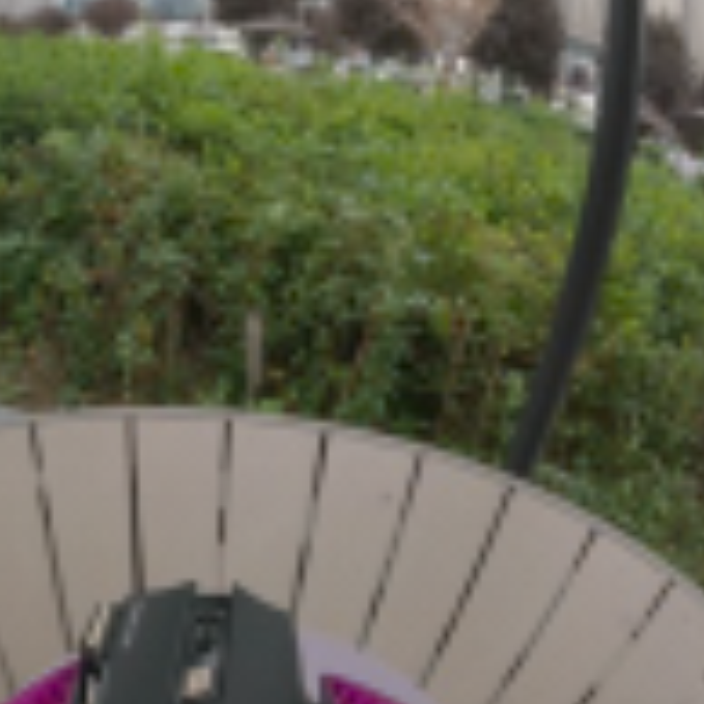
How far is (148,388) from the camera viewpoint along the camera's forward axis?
1.692 m

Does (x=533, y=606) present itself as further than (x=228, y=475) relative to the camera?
No

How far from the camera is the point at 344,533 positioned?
1.240 feet

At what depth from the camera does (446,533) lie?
395mm

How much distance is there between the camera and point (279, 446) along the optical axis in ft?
1.464

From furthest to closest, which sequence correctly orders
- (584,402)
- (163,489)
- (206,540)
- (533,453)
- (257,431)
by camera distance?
(584,402), (533,453), (257,431), (163,489), (206,540)

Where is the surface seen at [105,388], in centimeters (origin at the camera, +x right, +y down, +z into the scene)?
(-69.6, 9.4, 170.8)

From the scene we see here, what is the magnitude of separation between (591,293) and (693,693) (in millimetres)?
545

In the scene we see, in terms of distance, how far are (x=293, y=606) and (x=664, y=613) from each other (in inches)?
9.84

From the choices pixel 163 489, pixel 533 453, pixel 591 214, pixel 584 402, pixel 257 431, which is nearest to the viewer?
pixel 163 489

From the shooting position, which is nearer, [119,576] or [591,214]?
[119,576]

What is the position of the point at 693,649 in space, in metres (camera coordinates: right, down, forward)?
(0.232, 0.176, 0.331)

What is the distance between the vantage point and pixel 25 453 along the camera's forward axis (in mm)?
379

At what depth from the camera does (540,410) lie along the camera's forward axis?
85.0 centimetres

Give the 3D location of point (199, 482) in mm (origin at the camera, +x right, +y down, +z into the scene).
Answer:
(-96, 83, 391)

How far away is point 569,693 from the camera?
0.293m

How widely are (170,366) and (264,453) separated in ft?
4.302

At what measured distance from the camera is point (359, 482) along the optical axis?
42.6 cm

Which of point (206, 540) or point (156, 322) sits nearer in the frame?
point (206, 540)

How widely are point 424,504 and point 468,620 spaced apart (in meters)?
0.100

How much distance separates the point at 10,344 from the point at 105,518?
1684 millimetres

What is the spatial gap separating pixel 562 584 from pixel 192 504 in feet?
0.792

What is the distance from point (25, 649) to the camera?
0.819 feet
